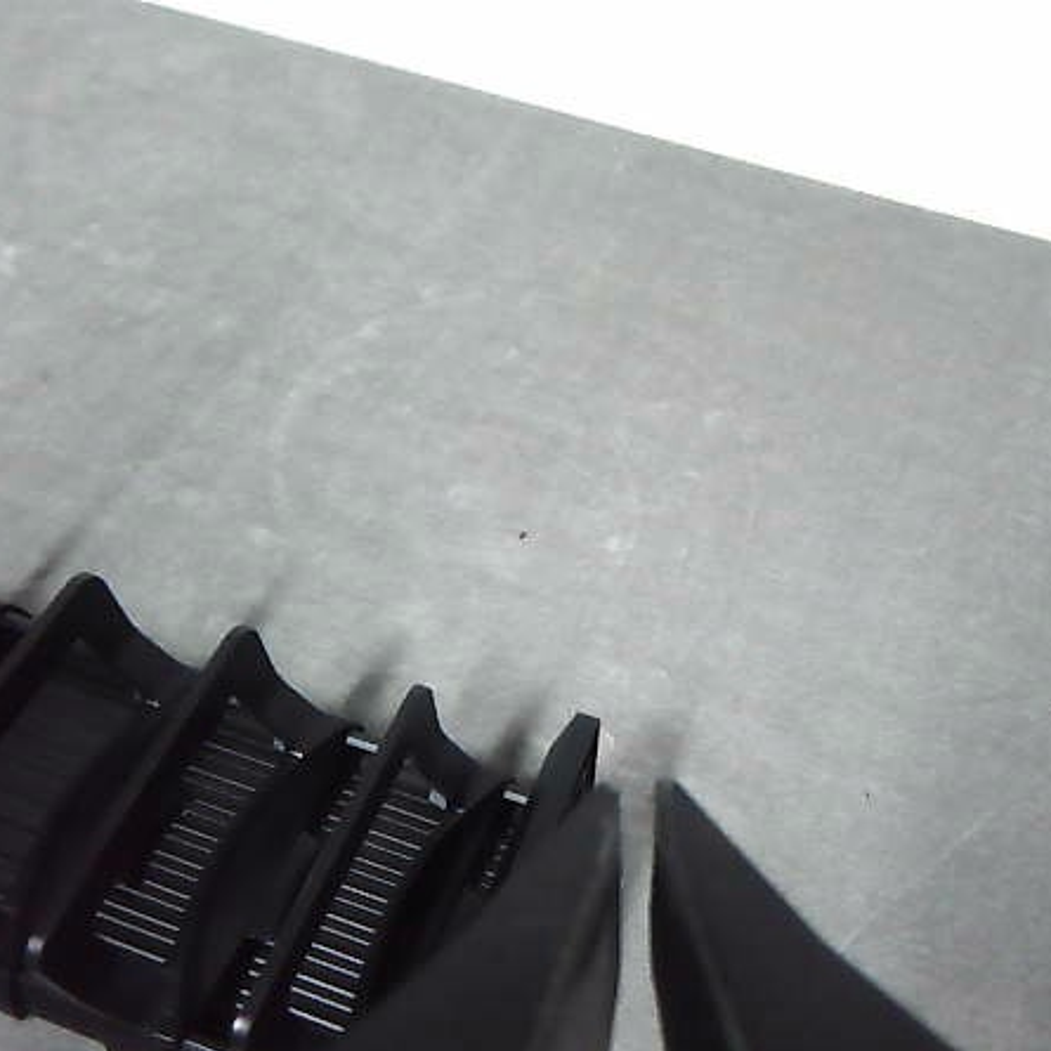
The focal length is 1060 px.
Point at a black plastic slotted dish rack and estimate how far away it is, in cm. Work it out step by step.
Pixel: (171, 860)
Opposite edges: (104, 1043), (227, 636)
Apparent size = √((227 - 104)² + (1043 - 636)²) = 425 px
Real size ≈ 12.1 cm
Depth = focal length × real size / apparent size = 1060 × 12.1 / 425 = 30.2 cm
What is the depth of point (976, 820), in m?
0.385
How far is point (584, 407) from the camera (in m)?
0.488
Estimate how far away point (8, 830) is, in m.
0.334
